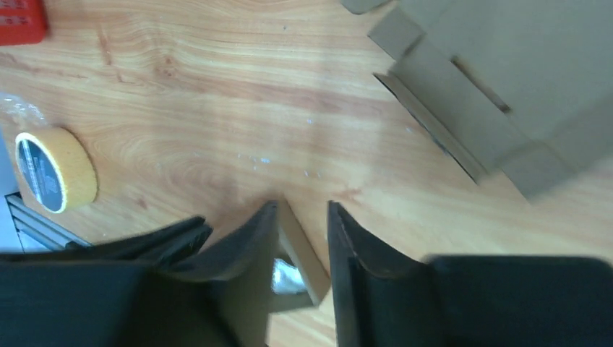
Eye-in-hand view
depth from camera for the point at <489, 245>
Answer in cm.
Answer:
18.9
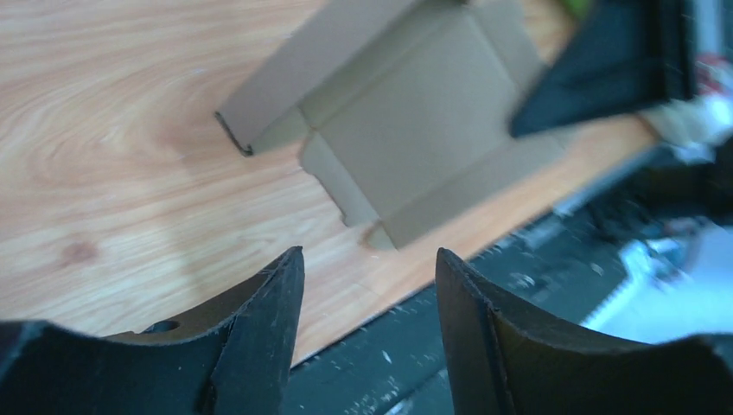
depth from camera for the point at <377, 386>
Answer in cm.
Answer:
26.3
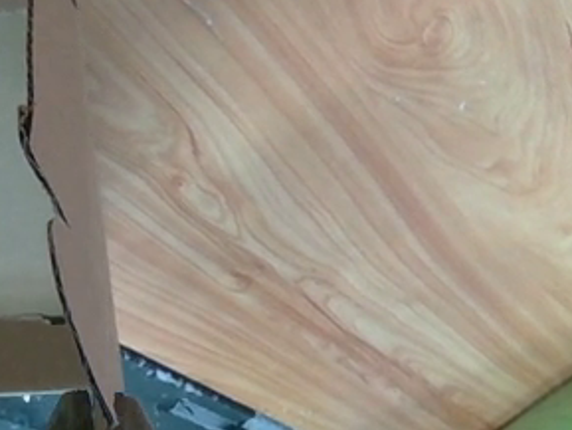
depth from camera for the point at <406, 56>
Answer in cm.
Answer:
28.6
